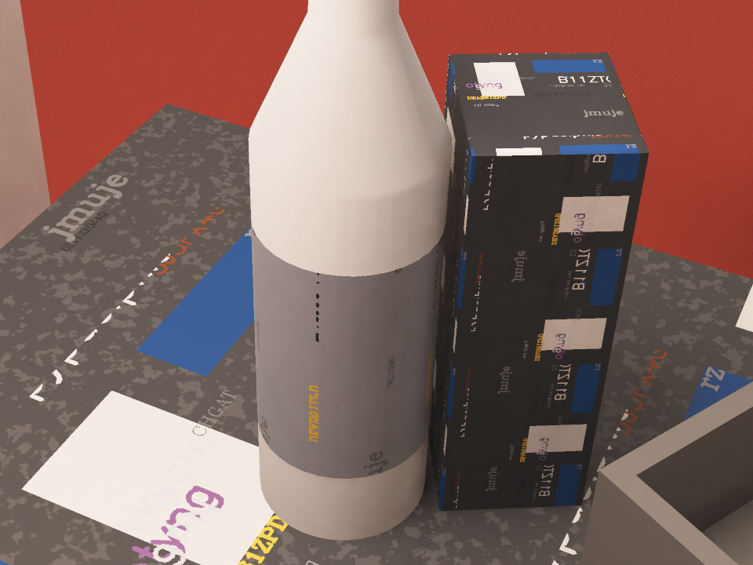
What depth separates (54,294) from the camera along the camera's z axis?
718 mm

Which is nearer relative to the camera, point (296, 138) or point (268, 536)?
point (296, 138)

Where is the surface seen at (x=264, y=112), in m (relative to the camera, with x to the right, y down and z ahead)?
(-0.041, -0.062, 0.493)

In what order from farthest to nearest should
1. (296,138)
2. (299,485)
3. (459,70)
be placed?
(299,485)
(459,70)
(296,138)

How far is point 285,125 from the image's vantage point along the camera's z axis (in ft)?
1.576

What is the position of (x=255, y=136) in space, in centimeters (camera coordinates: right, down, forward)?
(-4.4, -5.3, 49.7)

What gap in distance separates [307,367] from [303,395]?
0.016 meters

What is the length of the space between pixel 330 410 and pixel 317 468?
3.6cm

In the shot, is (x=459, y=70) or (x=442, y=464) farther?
(x=442, y=464)

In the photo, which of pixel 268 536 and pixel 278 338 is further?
pixel 268 536

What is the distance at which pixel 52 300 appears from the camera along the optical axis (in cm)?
71.4

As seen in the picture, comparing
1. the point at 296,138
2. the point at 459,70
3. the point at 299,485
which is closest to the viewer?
the point at 296,138

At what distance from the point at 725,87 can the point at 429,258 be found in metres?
2.284

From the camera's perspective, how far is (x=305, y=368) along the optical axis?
535 millimetres

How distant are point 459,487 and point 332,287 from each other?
142mm

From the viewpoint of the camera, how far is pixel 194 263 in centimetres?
74.2

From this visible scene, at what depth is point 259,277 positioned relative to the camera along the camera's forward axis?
1.735 feet

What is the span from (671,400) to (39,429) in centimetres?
30.6

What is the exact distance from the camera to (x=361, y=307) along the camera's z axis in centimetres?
51.1

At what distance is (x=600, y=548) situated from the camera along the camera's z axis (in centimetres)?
55.2

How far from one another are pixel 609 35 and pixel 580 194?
7.853 ft

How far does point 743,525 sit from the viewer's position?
0.607 meters

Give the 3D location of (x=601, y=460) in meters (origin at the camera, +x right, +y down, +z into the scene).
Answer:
(0.106, 0.084, 0.638)
